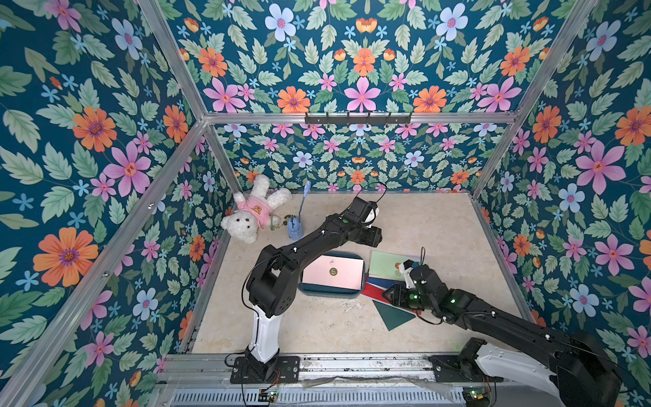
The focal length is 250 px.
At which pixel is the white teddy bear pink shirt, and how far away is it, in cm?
(251, 213), 103.2 cm
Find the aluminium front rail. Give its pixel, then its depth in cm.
(184, 380), 77.1 cm
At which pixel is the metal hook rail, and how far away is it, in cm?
(327, 120), 93.3 cm
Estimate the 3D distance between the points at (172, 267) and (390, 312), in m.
0.748
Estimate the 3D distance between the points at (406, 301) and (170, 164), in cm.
83.1
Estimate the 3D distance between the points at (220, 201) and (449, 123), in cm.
103.4
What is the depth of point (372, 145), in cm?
106.0
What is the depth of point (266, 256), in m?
0.520
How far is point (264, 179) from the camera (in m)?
1.123
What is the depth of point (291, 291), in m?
0.526
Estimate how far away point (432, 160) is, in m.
1.129
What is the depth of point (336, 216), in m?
0.693
